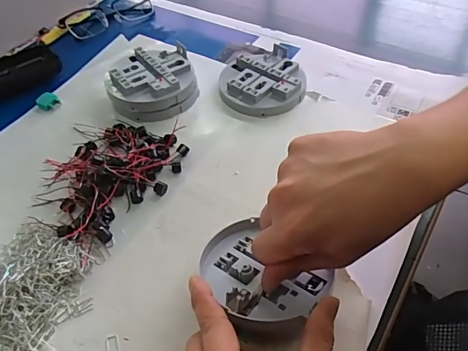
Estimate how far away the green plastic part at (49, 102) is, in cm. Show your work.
Edge pixels: (39, 108), (56, 95)
Actual size ≈ 2.6 cm
Size in pixels = sqrt((56 - 39)^2 + (108 - 95)^2) = 21 px
Focal length ≈ 400 px
Depth = focal length * actual size / size in pixels = 400 * 2.6 / 21 = 49.5 cm
